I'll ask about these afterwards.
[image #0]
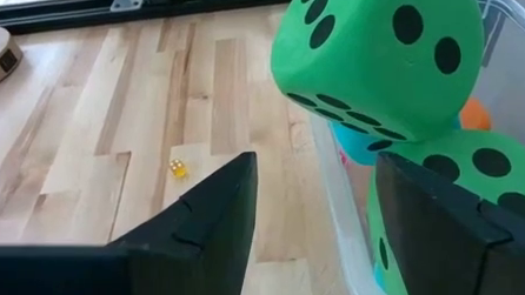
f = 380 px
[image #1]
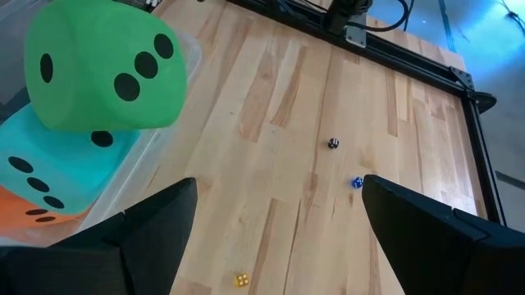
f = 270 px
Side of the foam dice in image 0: right.
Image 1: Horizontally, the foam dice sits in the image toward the left.
